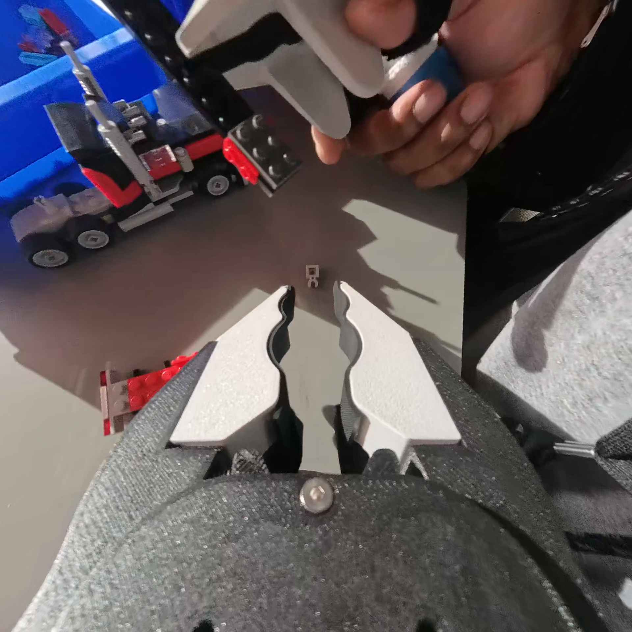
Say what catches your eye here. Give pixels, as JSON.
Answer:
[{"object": "blue parts bin", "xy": [68, 68]}]

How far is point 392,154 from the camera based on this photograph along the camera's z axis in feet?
0.522

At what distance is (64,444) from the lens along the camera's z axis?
13.6 cm

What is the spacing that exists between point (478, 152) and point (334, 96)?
83 millimetres

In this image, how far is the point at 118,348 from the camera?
0.495 ft

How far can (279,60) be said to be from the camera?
12.0cm

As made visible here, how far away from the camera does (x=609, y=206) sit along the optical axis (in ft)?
0.490

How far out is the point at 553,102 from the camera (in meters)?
0.150

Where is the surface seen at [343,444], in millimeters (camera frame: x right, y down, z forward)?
(15, 69, 143)

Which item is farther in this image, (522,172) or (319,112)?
(522,172)

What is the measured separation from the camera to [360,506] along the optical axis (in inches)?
1.92

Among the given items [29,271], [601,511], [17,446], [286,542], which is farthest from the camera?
[29,271]

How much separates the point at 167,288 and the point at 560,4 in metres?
0.240

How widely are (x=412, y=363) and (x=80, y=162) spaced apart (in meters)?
0.169

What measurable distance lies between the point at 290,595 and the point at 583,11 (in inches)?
9.76

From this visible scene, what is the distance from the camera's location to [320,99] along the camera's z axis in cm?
13.1

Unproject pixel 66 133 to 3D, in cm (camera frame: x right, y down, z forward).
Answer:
(-11.4, -8.4, 12.2)

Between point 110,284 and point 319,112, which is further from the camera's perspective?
point 110,284
